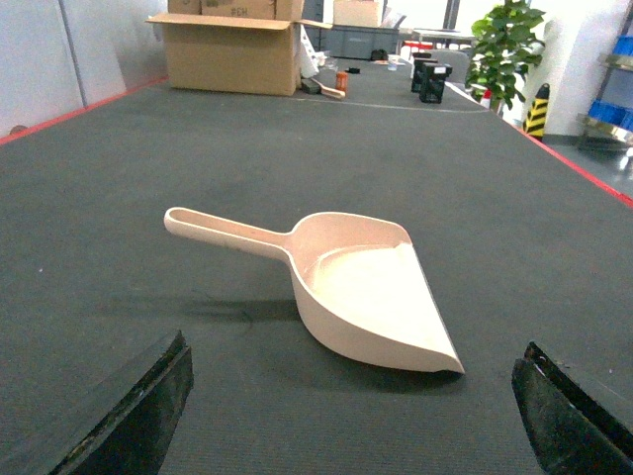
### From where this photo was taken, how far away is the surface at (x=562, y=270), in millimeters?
531 mm

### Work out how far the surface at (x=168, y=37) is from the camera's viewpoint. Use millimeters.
1394 mm

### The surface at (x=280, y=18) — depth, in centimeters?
136.7 cm

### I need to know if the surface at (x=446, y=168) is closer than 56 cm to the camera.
no

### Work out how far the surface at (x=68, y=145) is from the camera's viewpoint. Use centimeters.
85.8 cm

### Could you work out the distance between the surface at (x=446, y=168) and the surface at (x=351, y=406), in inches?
26.8 in

